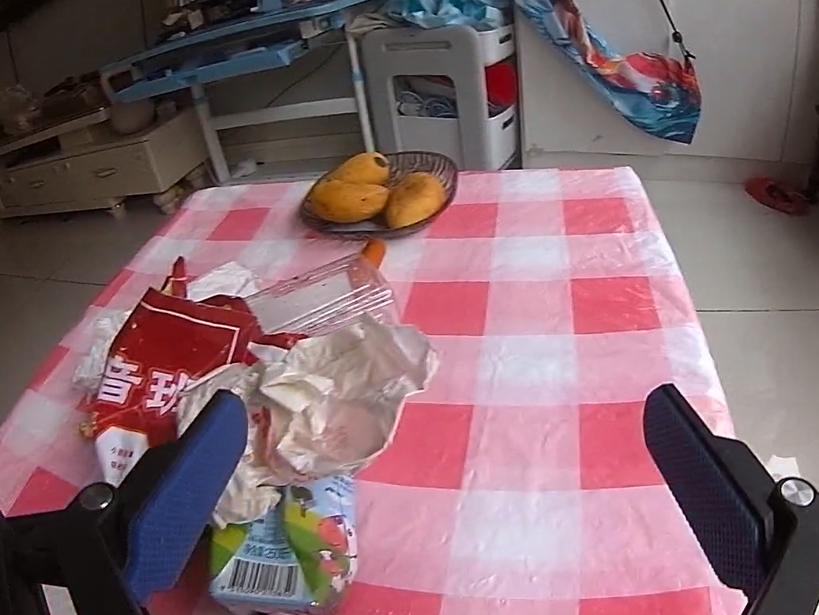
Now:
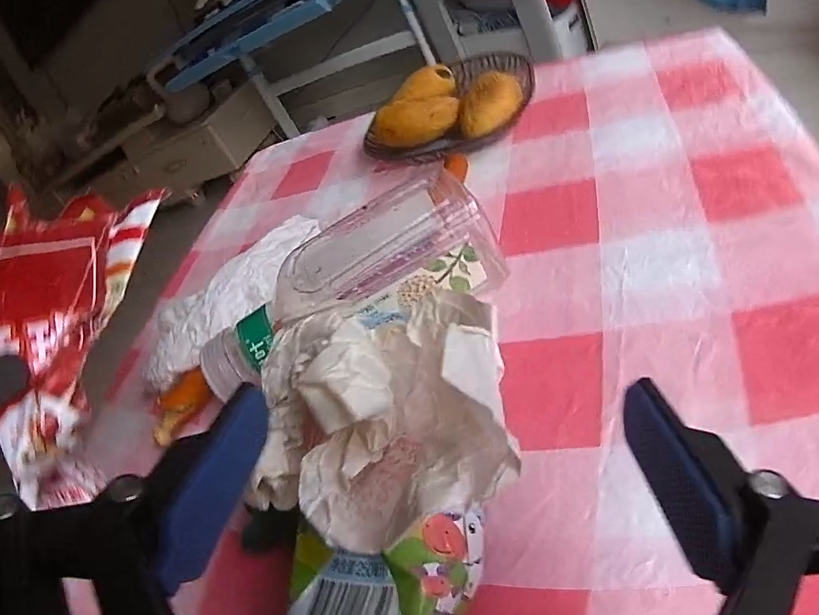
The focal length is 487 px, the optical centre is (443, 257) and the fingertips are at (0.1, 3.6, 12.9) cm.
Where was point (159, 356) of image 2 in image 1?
[93, 359]
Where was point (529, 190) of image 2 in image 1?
[433, 282]
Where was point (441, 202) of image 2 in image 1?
[360, 286]
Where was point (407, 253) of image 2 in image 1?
[329, 321]
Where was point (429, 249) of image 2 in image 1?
[346, 321]
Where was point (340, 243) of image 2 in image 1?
[273, 300]
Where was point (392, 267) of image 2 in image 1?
[317, 330]
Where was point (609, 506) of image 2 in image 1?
[462, 534]
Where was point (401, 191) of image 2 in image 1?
[329, 269]
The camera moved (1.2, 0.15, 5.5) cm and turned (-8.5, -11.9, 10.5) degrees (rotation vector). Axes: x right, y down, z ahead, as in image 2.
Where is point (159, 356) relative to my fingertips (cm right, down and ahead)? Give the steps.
In image 1: (93, 359)
Lens distortion: too large to triangulate
Depth by eye ≈ 26.4 cm
Right of the camera ≈ -17.9 cm
Down from the camera ≈ 6.2 cm
Offset = (right, down, depth) − fingertips = (-17.9, 6.2, 26.4) − (0.1, 3.6, 12.9) = (-18.0, 2.6, 13.5) cm
Between the fingers? no
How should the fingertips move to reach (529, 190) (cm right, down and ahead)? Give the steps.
In image 1: (433, 282)
Lens distortion: too large to triangulate
Depth by eye ≈ 28.8 cm
Right of the camera ≈ 5.2 cm
Down from the camera ≈ -4.1 cm
Offset = (right, down, depth) − fingertips = (5.2, -4.1, 28.8) − (0.1, 3.6, 12.9) = (5.1, -7.7, 15.9) cm
Between the fingers? no
